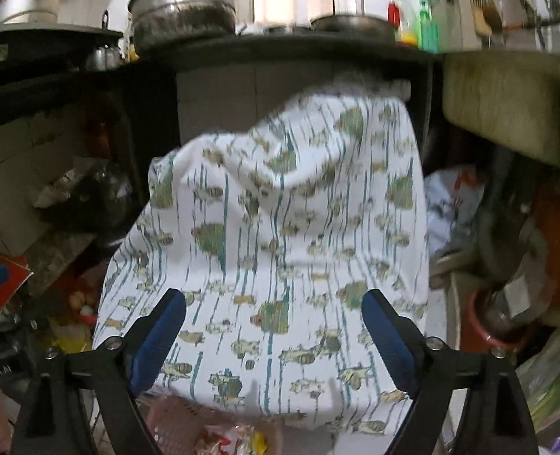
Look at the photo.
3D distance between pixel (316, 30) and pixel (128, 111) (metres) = 0.55
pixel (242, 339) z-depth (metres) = 0.36
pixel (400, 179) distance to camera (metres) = 0.49
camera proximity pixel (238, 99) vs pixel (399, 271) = pixel (399, 271)
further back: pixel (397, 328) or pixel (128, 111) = pixel (128, 111)
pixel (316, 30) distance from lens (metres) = 0.52
